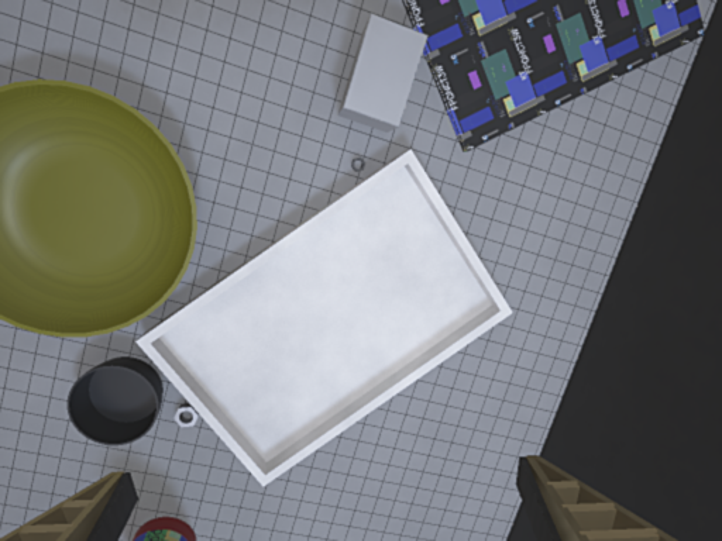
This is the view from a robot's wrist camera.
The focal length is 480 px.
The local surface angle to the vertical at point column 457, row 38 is 90°.
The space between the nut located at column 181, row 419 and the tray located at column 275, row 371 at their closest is 0.007 m.
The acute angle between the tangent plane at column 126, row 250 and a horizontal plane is 0°.
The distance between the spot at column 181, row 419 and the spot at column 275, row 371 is 0.082 m.
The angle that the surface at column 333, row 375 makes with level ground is 0°.
